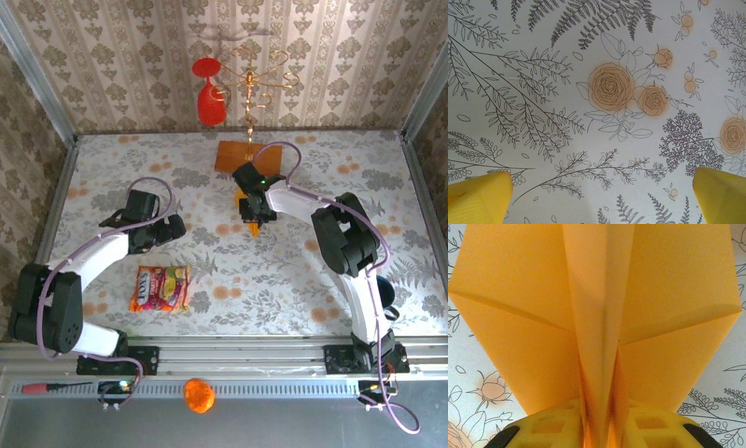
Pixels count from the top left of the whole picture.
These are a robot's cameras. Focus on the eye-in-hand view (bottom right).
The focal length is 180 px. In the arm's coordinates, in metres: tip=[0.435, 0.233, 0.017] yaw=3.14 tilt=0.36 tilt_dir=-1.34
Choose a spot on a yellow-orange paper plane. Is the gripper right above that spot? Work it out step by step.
Yellow-orange paper plane: at (518, 336)
Going straight down, the gripper lands at: (600, 405)
Error right in the image ≈ -0.037 m
Error up in the image ≈ 0.037 m
Image right, in the arm's axes = (cos(yaw), sin(yaw)) = (cos(3.14), sin(3.14)) = (-1.000, 0.002)
Image up, in the arm's axes = (-sin(yaw), cos(yaw)) = (-0.002, -1.000)
Move = error right · image right + error up · image up = -0.037 · (-1.000, 0.002) + 0.037 · (-0.002, -1.000) = (0.037, -0.037) m
New position = tip + move = (0.435, 0.233) + (0.037, -0.037) = (0.472, 0.196) m
Distance to move = √(0.037² + (-0.037)²) = 0.052 m
Lined up (within 0.02 m)? 0.052 ≥ 0.02, so no
